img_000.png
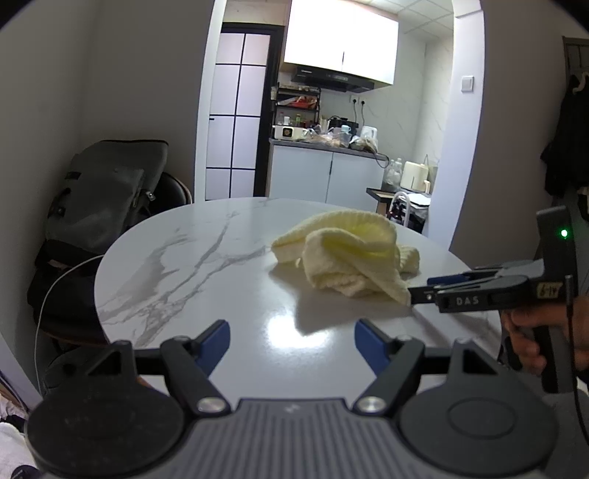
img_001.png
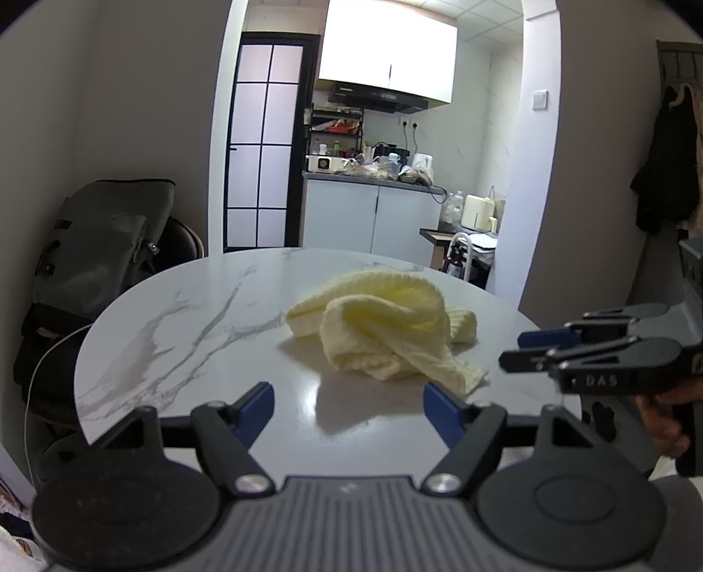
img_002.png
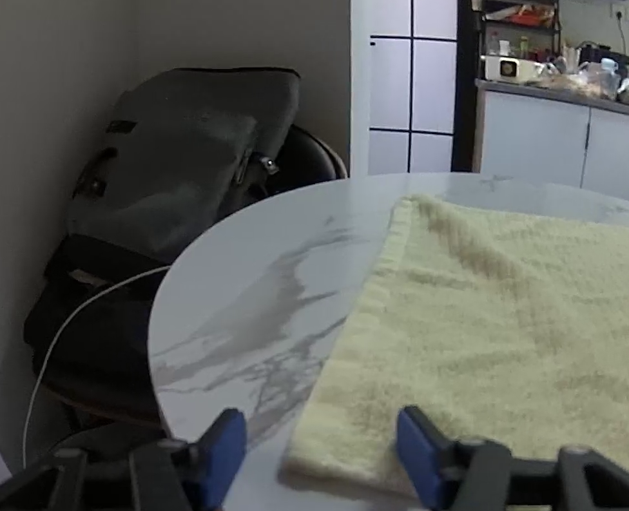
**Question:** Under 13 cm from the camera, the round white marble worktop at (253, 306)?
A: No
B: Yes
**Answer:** A

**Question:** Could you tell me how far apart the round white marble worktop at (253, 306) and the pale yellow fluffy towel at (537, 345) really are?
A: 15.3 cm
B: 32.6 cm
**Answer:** A

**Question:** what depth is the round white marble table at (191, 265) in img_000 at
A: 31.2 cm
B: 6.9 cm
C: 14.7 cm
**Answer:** A

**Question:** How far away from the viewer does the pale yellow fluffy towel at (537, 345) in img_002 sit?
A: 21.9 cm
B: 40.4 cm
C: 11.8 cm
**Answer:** A

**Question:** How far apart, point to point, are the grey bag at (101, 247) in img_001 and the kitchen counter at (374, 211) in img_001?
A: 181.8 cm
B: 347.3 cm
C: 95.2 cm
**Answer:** A

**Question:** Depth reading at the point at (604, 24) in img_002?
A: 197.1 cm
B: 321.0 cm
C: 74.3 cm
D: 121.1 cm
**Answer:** A

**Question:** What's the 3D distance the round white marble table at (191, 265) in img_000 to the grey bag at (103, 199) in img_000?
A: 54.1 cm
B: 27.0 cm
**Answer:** A

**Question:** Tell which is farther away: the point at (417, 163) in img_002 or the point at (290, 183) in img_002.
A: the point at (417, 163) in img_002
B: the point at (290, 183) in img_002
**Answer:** A

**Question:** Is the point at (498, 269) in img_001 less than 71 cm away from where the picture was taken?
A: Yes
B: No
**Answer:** B

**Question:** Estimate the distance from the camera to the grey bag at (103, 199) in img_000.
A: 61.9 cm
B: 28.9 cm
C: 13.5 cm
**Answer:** A

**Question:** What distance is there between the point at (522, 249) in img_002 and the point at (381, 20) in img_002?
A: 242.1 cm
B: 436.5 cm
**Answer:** A

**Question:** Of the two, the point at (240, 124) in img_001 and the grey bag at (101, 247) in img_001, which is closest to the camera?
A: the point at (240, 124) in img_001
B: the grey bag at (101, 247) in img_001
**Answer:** B

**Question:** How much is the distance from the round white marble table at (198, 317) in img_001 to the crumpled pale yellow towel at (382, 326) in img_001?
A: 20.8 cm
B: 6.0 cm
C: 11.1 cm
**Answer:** A

